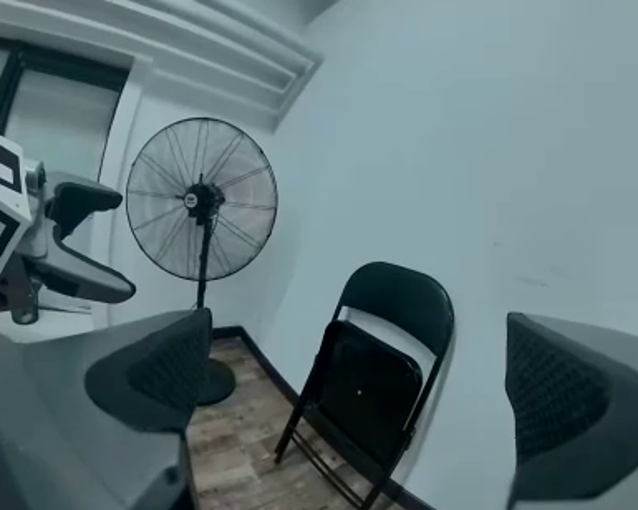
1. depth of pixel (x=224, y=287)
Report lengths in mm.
1770
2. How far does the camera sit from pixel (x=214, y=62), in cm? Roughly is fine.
132
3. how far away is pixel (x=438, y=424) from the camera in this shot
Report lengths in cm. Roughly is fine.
71
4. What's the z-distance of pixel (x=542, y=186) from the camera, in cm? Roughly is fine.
47
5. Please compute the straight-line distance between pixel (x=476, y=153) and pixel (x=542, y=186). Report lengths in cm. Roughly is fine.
22
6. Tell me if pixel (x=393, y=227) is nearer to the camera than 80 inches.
yes
